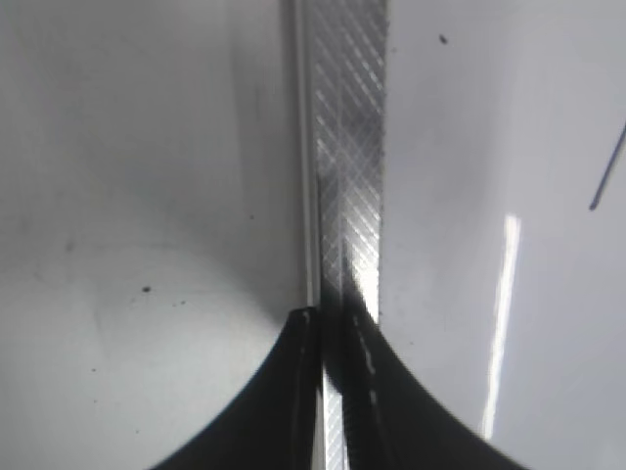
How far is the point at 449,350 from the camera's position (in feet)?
0.433

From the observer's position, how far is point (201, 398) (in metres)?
0.130

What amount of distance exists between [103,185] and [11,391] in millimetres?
61

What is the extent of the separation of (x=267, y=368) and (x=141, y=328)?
4.5cm

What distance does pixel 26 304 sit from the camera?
4.37 inches

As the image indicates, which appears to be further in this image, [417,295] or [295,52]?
[417,295]

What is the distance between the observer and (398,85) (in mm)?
100

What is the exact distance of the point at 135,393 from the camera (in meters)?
0.126

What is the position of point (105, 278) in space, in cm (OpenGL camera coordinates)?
(-4.8, -1.4, -11.2)

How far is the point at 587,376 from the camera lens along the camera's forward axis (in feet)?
0.487

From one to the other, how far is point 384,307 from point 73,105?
3.26 inches

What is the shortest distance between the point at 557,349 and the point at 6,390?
0.147 m

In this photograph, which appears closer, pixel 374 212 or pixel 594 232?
pixel 374 212

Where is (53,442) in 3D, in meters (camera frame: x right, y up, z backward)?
(-0.067, -0.058, -0.126)

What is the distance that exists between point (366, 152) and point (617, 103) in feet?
0.223

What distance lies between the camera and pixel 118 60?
0.293 ft

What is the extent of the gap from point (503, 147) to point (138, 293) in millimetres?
92

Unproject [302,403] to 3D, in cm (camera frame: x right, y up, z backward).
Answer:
(-0.2, -3.0, -7.9)

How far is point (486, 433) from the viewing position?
5.97 inches

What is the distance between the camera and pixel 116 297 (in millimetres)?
115
